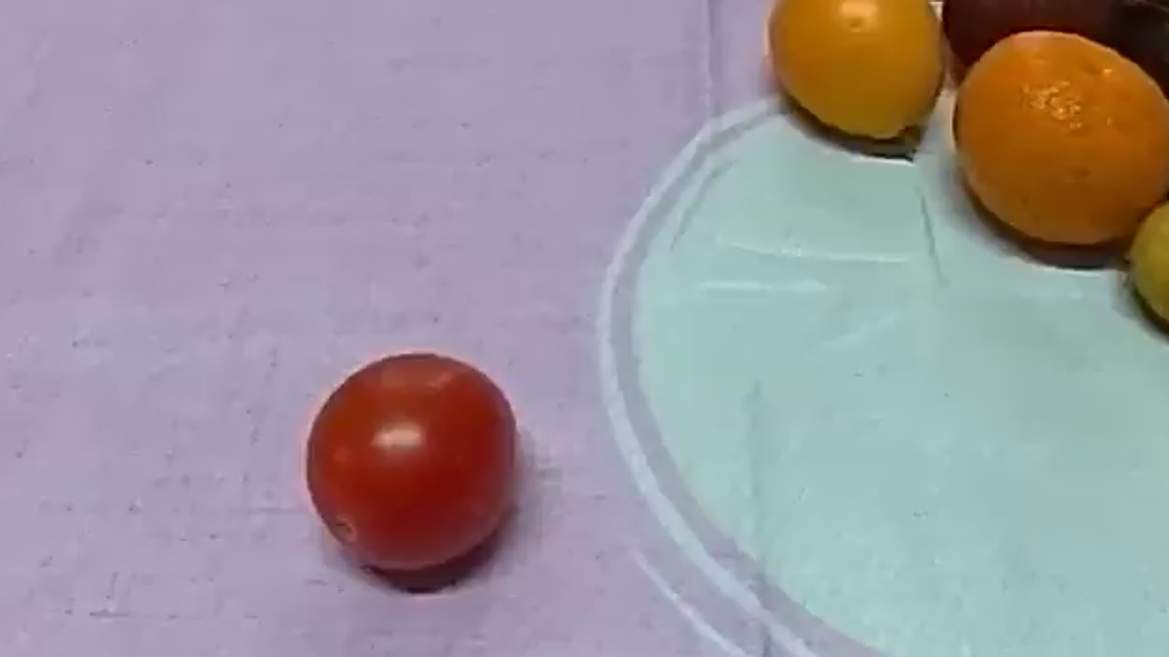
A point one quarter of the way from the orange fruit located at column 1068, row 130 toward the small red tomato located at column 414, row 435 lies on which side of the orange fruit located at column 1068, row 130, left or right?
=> left
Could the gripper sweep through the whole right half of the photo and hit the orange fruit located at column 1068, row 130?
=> yes
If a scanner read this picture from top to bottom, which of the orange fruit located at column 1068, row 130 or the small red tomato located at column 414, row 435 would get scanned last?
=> the small red tomato
